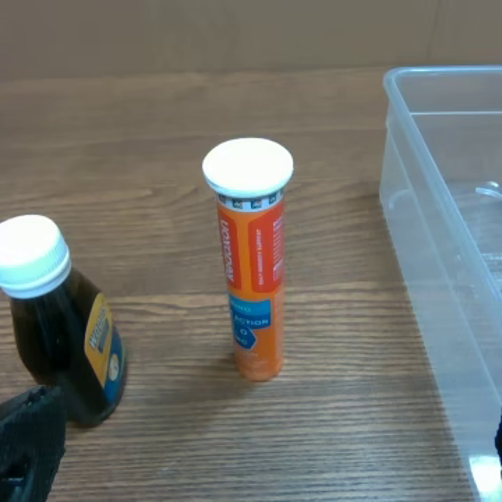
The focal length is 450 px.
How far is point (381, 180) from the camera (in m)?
0.36
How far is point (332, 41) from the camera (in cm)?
55.5
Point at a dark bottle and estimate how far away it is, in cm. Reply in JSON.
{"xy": [70, 343], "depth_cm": 19.5}
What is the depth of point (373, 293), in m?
0.30
